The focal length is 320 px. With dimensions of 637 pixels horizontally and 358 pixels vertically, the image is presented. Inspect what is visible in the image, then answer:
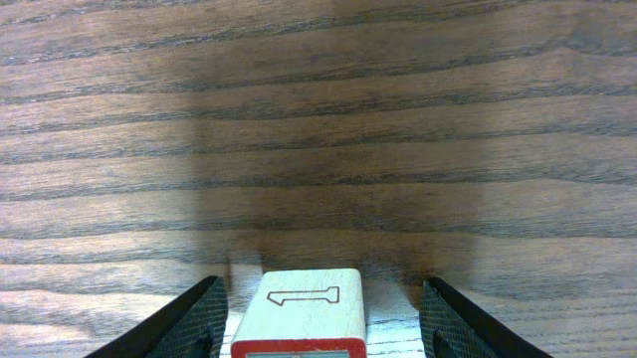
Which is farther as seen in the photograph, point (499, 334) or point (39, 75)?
point (39, 75)

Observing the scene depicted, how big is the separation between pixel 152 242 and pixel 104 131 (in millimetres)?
36

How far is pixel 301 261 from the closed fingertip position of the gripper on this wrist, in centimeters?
1.1

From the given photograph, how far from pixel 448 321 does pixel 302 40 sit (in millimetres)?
79

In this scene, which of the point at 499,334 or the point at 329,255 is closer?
the point at 499,334

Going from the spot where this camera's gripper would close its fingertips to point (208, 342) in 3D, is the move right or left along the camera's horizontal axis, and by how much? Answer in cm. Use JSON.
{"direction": "left", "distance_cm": 2.9}

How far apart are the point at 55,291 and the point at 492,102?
146 mm

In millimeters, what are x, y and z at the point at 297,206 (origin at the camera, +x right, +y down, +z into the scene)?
(-7, 8, 94)

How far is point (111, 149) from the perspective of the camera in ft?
0.31

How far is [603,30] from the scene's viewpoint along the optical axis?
79 mm

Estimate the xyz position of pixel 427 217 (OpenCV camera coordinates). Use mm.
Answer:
(30, 11, 92)

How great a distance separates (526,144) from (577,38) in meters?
0.03

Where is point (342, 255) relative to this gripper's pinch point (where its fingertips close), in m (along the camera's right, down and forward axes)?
(0.007, -0.011, 0.001)

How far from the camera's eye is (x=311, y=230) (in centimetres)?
9.5

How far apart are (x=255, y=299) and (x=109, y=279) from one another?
0.180ft

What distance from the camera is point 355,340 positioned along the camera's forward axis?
0.07 meters

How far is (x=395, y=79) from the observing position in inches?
3.34

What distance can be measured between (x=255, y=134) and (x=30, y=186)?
0.07 m

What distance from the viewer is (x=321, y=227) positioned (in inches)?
3.72

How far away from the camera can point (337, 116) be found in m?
0.09

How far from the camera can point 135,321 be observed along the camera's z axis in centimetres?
10.6

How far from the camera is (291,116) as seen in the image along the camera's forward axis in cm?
8.8

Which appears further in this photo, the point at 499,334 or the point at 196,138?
the point at 196,138

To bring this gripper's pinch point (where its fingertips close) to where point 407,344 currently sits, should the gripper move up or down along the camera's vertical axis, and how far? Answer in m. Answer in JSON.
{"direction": "down", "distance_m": 0.018}

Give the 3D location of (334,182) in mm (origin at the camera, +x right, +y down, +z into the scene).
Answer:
(4, 1, 91)
